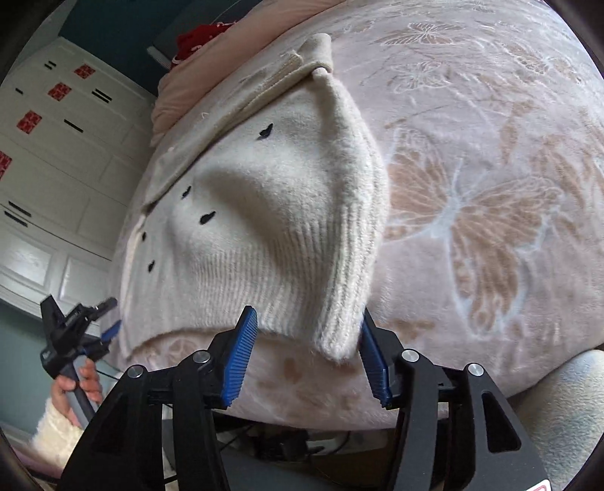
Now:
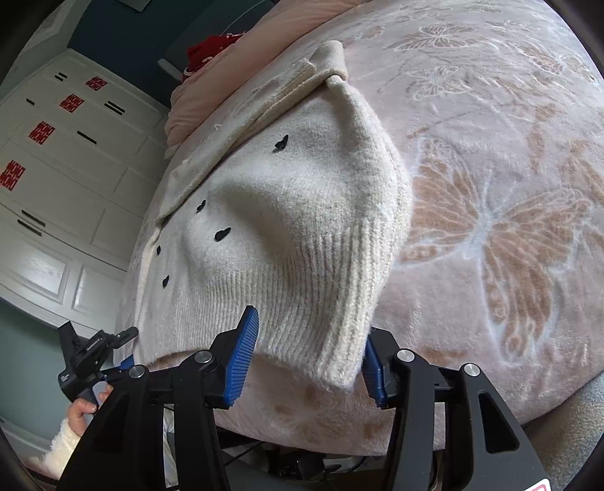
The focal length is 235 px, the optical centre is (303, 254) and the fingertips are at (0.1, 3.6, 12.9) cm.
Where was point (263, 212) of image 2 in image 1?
[247, 197]
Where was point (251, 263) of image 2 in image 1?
[234, 243]
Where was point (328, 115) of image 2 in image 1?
[312, 105]
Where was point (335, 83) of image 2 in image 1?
[320, 75]
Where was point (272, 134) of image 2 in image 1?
[257, 122]
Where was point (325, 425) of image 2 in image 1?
[305, 398]
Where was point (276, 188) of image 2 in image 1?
[261, 174]
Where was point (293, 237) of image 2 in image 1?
[280, 222]
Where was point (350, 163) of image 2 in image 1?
[329, 151]
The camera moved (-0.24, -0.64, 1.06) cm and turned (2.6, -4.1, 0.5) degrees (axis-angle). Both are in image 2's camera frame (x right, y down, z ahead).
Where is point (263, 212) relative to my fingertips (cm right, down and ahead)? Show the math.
Match in image 1: (247, 197)
Lens distortion: small
Corrected for the turn = (247, 197) rotated by (-2.6, 4.1, -0.5) degrees = (265, 209)
Shift in y = 209 - 212 = -3 px, too small to triangulate
Depth ≈ 17.7 cm
Right of the camera = (x - centre x) · depth / focal length = (263 - 303) · 17.7 / 235 = -3.0 cm
Down from the camera = (y - centre y) · depth / focal length = (212 - 254) · 17.7 / 235 = -3.2 cm
Offset = (right, down, depth) - fingertips = (-3.0, -3.2, 17.7) - (0.1, 3.6, 12.9) = (-3.1, -6.8, 4.8) cm
If I closed now, would that point be between the fingertips? no
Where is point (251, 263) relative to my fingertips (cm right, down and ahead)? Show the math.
Match in image 1: (234, 243)
Lens distortion: small
Corrected for the turn = (234, 243) rotated by (-2.6, 4.1, -0.5) degrees = (252, 254)
Shift in y = 254 - 263 = -9 px, too small to triangulate
Depth ≈ 17.0 cm
Right of the camera = (x - centre x) · depth / focal length = (251 - 303) · 17.0 / 235 = -3.8 cm
Down from the camera = (y - centre y) · depth / focal length = (263 - 254) · 17.0 / 235 = 0.7 cm
Offset = (right, down, depth) - fingertips = (-3.8, 0.7, 17.0) - (0.1, 3.6, 12.9) = (-3.9, -2.9, 4.1) cm
If I closed now, would that point be between the fingertips? no
